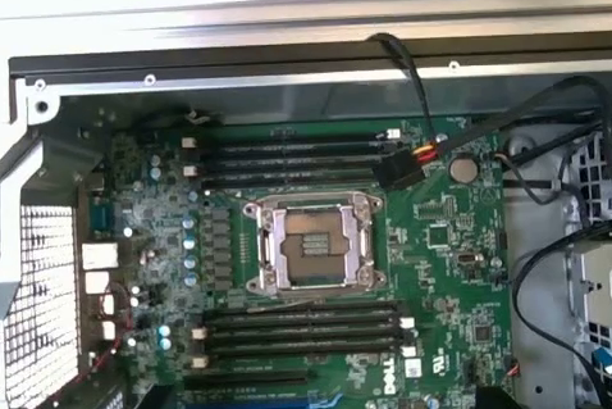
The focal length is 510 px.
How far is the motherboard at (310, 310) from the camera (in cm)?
37.8
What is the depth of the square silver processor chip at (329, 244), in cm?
37.8
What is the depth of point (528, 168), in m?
0.39
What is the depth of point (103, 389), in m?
0.34
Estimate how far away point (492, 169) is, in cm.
37.8
